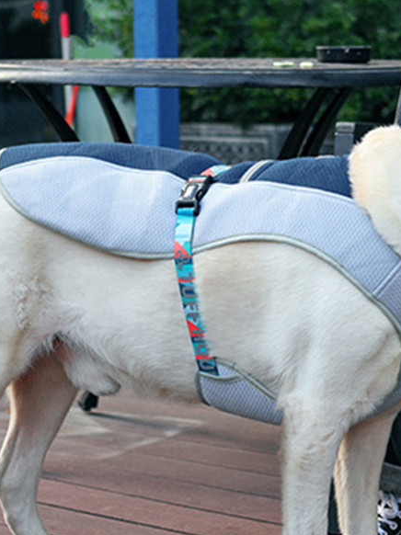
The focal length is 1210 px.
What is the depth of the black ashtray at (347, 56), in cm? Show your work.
Edges: (316, 54), (371, 54)
Real size ≈ 17.1 cm
Size in pixels = 371 − 316 = 55 px
Distance from the camera = focal length × real size / size in pixels = 1210 × 17.1 / 55 = 376.2 cm
